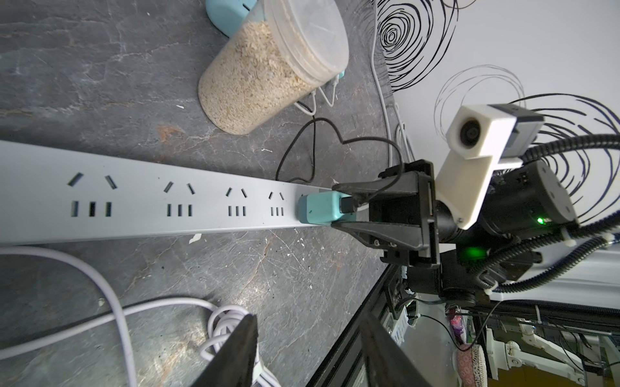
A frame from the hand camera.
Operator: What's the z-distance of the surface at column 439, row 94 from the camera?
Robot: Roughly 24.4 inches from the viewpoint.
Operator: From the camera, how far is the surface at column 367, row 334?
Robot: About 3.2 inches.
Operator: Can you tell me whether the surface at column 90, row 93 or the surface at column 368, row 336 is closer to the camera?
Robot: Going with the surface at column 368, row 336.
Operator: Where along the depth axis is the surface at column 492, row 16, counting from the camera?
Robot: That's 20.5 inches.
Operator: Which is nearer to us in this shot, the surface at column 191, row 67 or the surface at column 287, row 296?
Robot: Going with the surface at column 191, row 67.
